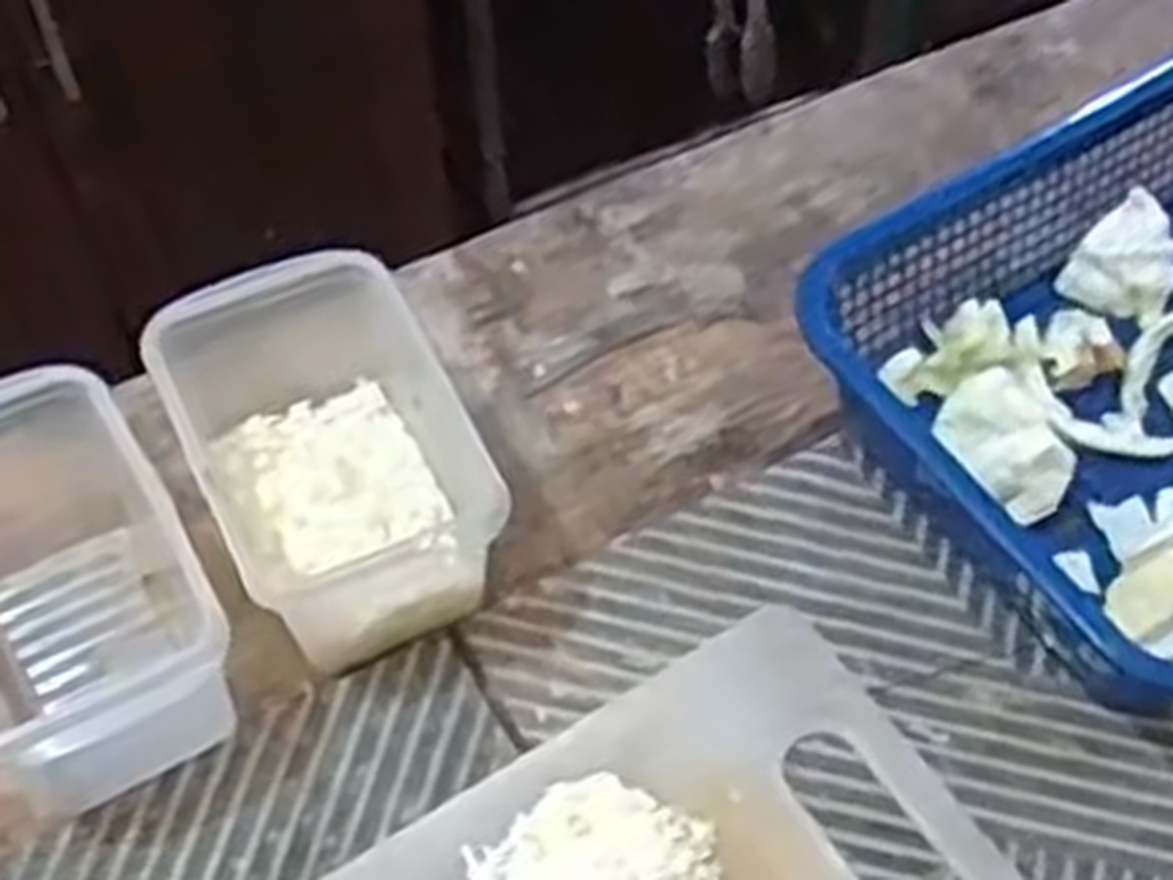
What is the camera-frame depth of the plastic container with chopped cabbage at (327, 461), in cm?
67.5
